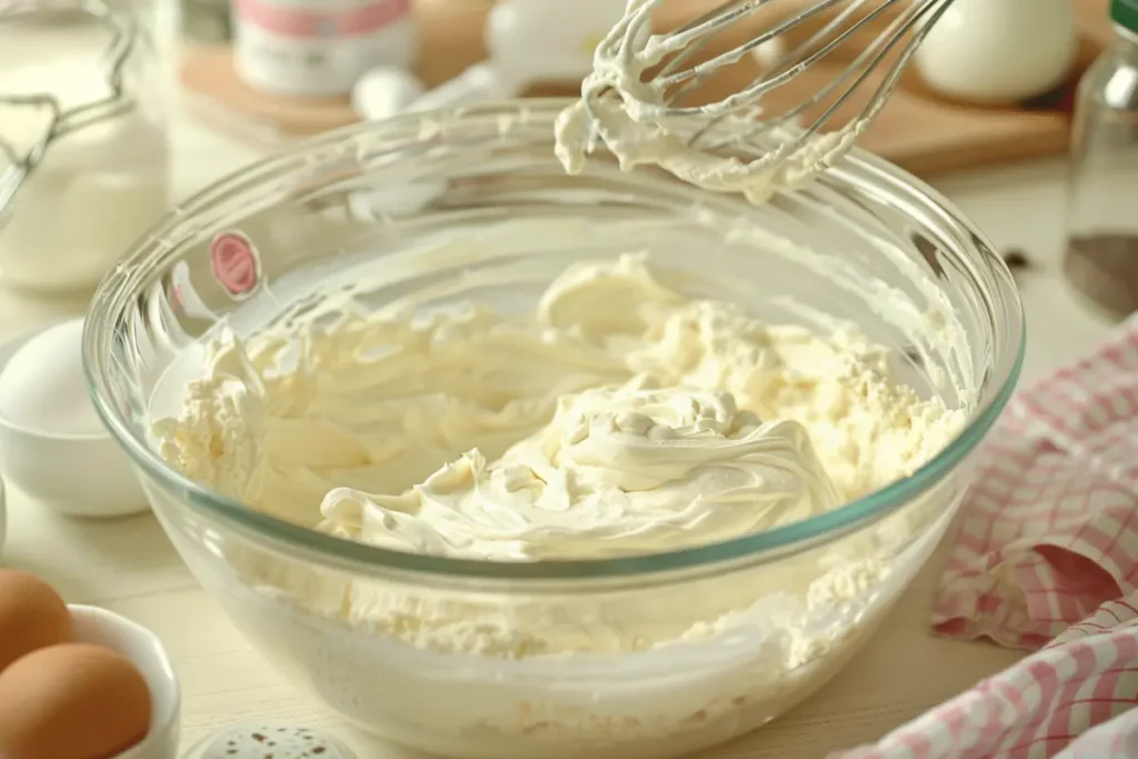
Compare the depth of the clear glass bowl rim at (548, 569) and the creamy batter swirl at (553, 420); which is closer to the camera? clear glass bowl rim
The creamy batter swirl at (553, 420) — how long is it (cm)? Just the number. 22.6
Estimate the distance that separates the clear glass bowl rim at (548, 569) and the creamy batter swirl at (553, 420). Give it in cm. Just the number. 14.2
